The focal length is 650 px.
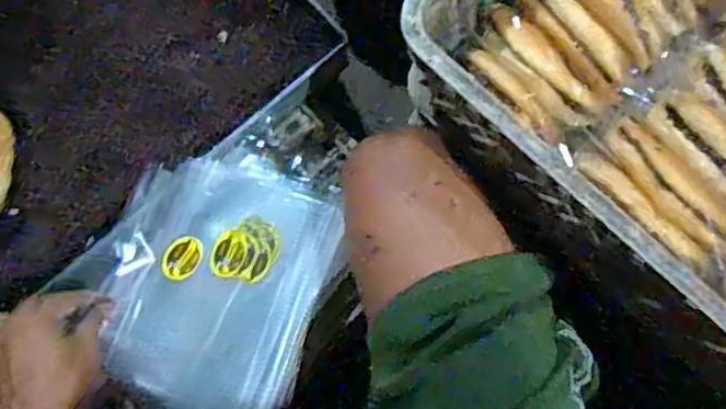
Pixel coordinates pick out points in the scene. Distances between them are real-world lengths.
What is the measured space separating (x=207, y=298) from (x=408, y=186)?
8.34 inches

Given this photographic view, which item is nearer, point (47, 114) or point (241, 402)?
point (241, 402)

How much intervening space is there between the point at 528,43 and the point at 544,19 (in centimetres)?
4.1

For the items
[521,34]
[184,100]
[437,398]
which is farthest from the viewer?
[184,100]

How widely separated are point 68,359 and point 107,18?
1.092 ft

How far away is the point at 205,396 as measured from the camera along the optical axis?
0.582 metres

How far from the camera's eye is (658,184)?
1.698 feet

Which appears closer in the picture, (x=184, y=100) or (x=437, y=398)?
(x=437, y=398)

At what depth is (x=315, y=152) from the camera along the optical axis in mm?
658

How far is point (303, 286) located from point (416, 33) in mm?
252

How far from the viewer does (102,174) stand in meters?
0.665

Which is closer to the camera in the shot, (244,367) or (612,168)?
(612,168)

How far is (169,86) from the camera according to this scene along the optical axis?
2.222ft

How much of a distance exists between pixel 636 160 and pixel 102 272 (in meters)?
0.467

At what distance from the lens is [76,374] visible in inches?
20.06

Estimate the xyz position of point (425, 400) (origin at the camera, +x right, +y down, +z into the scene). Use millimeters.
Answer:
(49, 149, 507)

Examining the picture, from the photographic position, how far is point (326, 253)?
61.1 centimetres

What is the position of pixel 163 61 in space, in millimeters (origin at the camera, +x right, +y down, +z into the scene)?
(-203, -148, 674)

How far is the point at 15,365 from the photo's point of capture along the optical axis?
0.492 m

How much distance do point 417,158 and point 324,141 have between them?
0.154 metres

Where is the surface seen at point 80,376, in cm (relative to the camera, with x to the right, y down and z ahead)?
(-20.7, 12.5, 51.1)

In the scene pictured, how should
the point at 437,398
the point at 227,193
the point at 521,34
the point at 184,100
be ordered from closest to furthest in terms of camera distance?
the point at 437,398, the point at 521,34, the point at 227,193, the point at 184,100

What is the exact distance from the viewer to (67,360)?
0.509 meters
